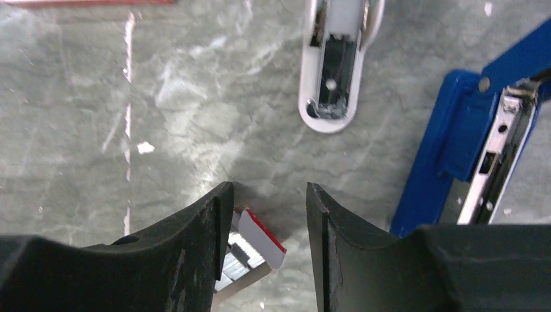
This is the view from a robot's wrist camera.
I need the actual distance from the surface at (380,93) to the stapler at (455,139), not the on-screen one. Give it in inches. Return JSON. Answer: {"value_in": 1.6}
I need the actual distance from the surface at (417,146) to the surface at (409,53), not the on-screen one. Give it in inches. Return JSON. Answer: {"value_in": 1.8}
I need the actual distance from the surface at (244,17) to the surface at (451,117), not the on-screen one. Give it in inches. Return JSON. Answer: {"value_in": 4.2}
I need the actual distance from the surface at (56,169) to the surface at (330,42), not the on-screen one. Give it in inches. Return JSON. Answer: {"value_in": 6.1}
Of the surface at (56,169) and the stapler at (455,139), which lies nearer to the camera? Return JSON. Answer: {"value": "stapler at (455,139)"}
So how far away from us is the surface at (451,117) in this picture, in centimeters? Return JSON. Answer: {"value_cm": 13.3}
